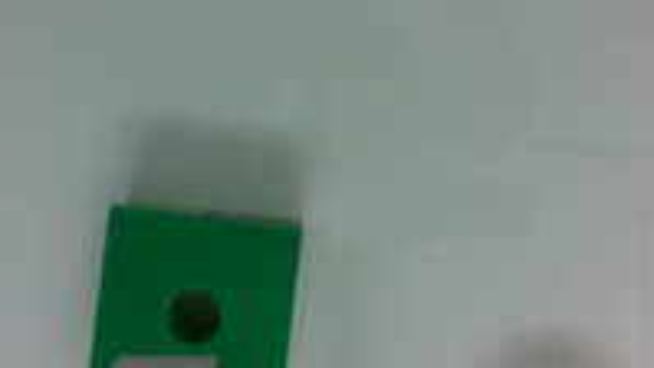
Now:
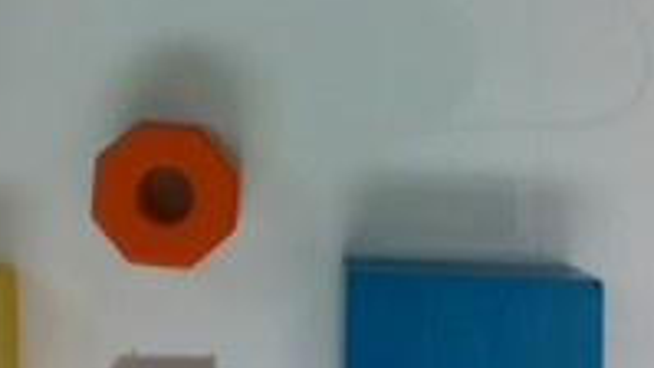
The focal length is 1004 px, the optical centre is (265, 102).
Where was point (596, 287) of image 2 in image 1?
out of view
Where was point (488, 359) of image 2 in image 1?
out of view
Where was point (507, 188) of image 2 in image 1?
out of view
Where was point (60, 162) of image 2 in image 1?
out of view
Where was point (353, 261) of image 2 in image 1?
out of view
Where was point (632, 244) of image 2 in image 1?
out of view
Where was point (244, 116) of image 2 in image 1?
out of view
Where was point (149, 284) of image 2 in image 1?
out of view
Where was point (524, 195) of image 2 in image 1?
out of view
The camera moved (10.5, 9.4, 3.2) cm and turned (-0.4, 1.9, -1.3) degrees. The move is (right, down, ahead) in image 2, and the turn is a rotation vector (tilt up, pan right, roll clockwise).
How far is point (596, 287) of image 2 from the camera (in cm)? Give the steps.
Match in image 1: out of view, so can't triangulate
Depth ≈ 27.1 cm
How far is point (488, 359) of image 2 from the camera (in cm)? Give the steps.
Match in image 1: out of view, so can't triangulate
Depth ≈ 27.1 cm
